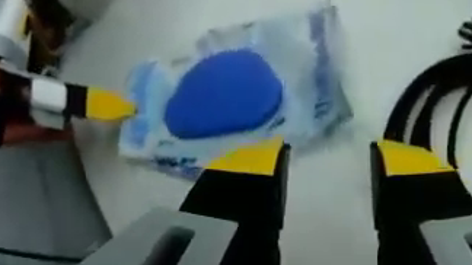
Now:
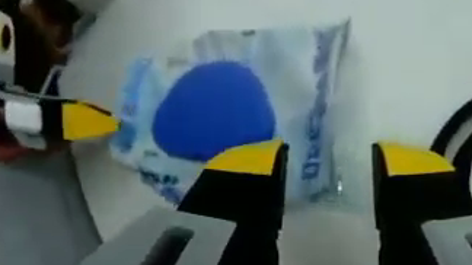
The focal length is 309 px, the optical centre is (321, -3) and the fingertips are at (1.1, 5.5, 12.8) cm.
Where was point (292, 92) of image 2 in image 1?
[295, 63]
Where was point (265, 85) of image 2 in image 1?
[271, 64]
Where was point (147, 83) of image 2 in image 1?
[153, 84]
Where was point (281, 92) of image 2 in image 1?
[286, 65]
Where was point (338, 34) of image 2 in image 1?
[327, 15]
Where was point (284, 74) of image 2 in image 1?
[287, 52]
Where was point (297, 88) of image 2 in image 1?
[300, 58]
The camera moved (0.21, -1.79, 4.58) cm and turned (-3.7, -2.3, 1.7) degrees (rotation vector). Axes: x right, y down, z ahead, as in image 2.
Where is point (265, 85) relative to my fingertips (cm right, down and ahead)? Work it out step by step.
Match in image 1: (271, 64)
Lens distortion: small
Without the rotation = (271, 64) rotated by (3.7, 2.3, -1.7) degrees = (286, 44)
Disparity in y = 44 - 85 = -41 px
Pixels from centre = 44 - (-3) = 47 px
Depth = (focal length * move down - pixels from centre * move ahead) / disparity = (309 * (-1.79) - 47 * 4.58) / (-41) = (-553.11 - 215.26) / (-41) = -768.37 / (-41) = 18.7 cm
Right of the camera ~ -3.5 cm
Down from the camera ~ 5.5 cm
From the fingertips = (right, down, depth) - fingertips = (-3.5, 5.5, 18.7) - (1.1, 5.5, 12.8) = (-4.6, 0.0, 5.9) cm
Between the fingers? no
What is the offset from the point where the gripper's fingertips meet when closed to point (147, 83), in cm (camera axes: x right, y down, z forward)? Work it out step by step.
Match in image 1: (153, 84)
Lens distortion: too large to triangulate
Depth by eye ~ 23.6 cm
Right of the camera ~ -15.4 cm
Down from the camera ~ 7.7 cm
From the fingertips = (right, down, depth) - fingertips = (-15.4, 7.7, 23.6) - (1.1, 5.5, 12.8) = (-16.5, 2.2, 10.8) cm
Between the fingers? no
